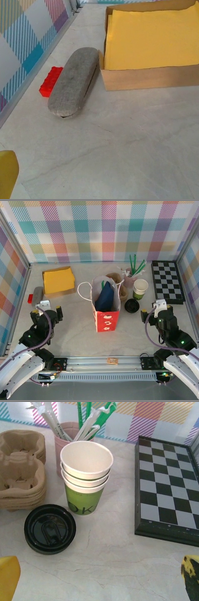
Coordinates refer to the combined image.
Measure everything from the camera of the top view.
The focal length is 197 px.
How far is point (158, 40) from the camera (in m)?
0.395
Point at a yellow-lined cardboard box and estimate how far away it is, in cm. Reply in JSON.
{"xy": [161, 36], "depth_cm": 40.0}
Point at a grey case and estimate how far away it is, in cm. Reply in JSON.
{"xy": [73, 81], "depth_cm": 34.4}
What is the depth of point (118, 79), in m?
0.336
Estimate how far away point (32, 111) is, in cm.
35.9
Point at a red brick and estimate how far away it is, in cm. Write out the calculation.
Pixel: (50, 81)
Edge pixels: (42, 96), (56, 66)
Size in the image = sqrt((56 - 42)^2 + (96 - 66)^2) = 33 px
Physical size: about 6.5 cm
Distance from the camera = focal length * physical size / size in the image = 197 * 6.5 / 33 = 38.8 cm
